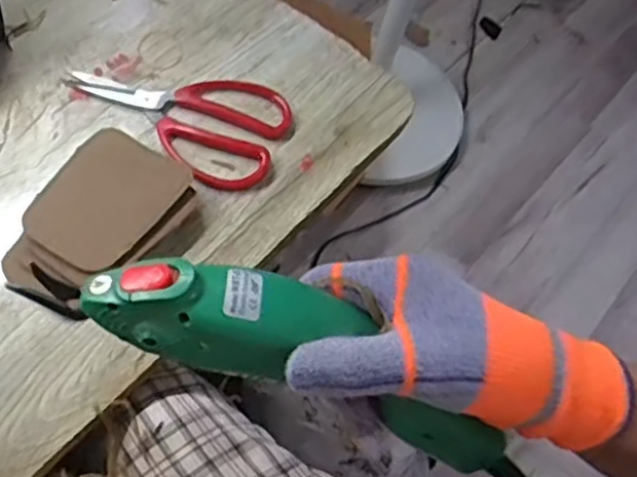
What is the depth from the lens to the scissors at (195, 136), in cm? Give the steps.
Edges: (65, 83), (282, 95)
Actual span across the line of sight ≈ 17.8 cm
Apparent span = √((282 − 65)² + (95 − 83)²) = 217 px
Focal length ≈ 720 px
Distance = focal length × actual span / apparent span = 720 × 17.8 / 217 = 59.1 cm
